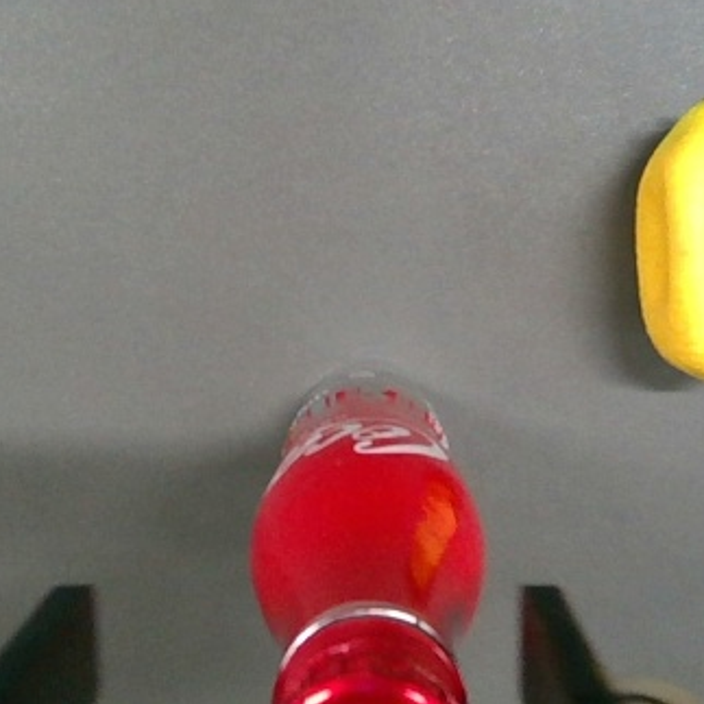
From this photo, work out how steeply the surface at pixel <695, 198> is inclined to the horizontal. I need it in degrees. About 29°.
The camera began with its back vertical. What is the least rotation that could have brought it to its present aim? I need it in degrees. About 83°.
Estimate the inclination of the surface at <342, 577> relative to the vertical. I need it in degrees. About 16°.
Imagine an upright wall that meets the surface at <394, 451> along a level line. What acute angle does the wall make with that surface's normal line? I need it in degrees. About 82°.
